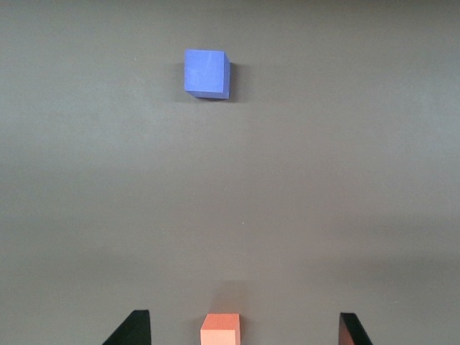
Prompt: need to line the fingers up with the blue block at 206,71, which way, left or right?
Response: Looks like left.

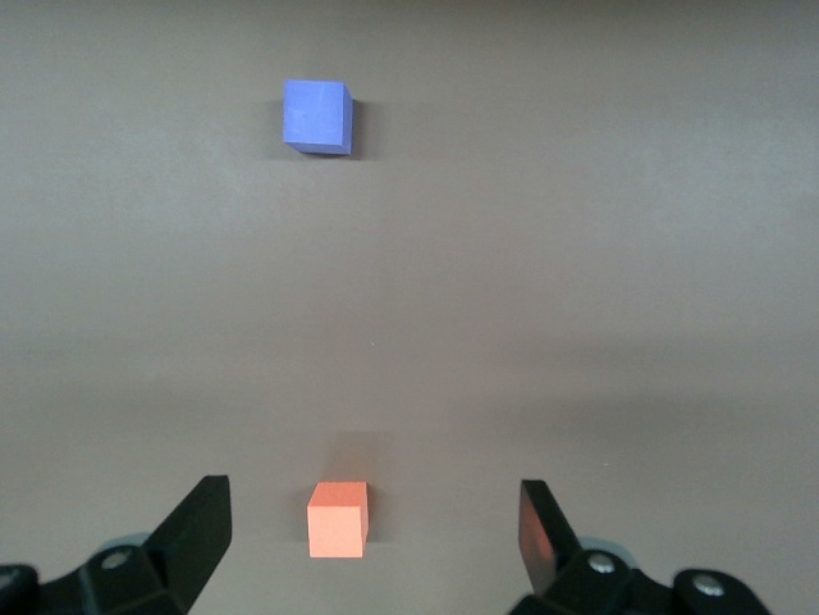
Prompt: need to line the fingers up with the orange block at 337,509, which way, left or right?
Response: Looks like left.

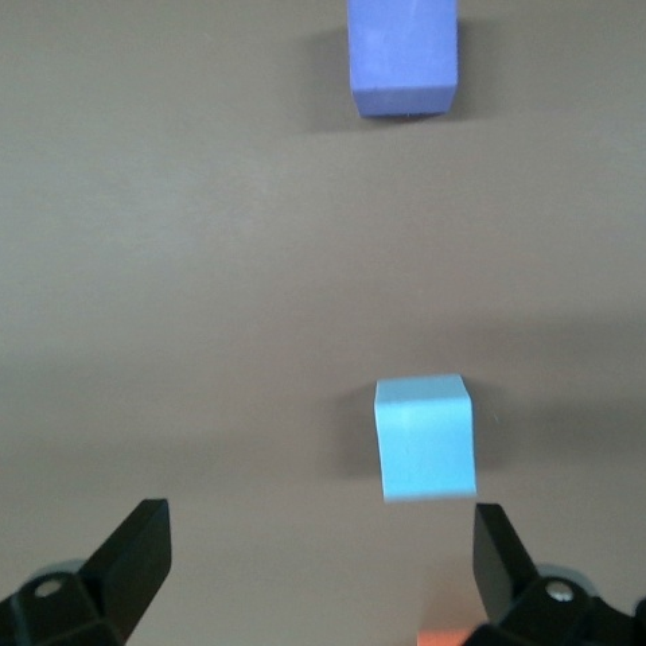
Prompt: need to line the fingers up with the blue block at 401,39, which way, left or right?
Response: Looks like right.

